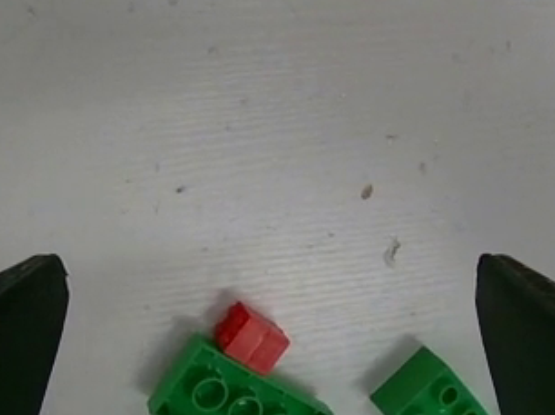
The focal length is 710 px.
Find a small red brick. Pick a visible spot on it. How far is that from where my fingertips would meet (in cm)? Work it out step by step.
Where the fingertips would meet: pixel (265, 270), depth ~ 14.9 cm
Small red brick: pixel (251, 334), depth ~ 25.1 cm
Ahead = object depth - fingertip depth = 25.1 - 14.9 = 10.2 cm
Right of the fingertips ~ -0.9 cm
Down from the fingertips ~ 3.4 cm
Straight-line distance = sqrt(ahead**2 + right**2 + down**2) = sqrt(10.2**2 + (-0.9)**2 + 3.4**2) = 10.8 cm
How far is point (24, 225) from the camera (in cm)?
23.1
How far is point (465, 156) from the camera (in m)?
0.279
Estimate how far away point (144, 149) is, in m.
0.238
